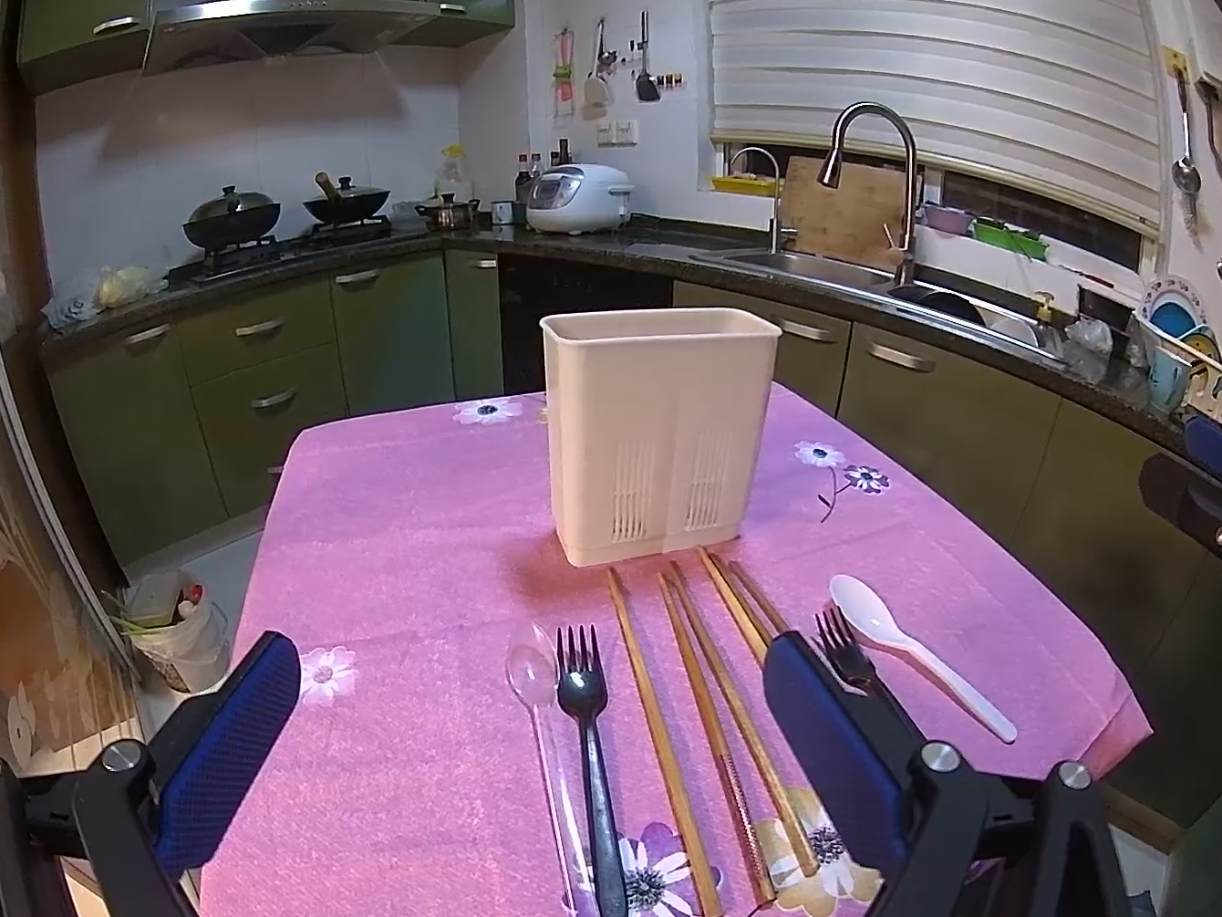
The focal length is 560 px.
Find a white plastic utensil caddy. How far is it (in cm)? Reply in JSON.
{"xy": [659, 396], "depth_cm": 31.5}
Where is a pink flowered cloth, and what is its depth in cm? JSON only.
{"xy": [386, 890], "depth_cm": 18.7}
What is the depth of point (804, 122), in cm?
122.0
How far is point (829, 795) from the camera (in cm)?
7.4
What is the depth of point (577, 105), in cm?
169.9
